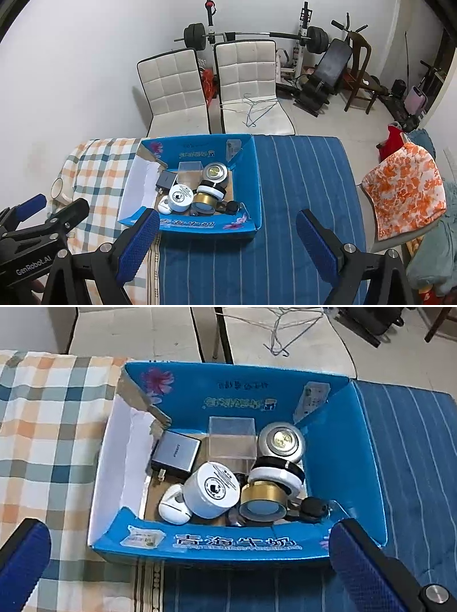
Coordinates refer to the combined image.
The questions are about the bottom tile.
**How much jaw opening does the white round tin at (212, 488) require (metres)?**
0.080 metres

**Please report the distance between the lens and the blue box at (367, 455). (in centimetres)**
40.7 centimetres

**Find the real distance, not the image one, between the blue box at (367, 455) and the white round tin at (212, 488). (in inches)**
8.3 inches

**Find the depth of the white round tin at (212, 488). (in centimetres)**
43.7 centimetres

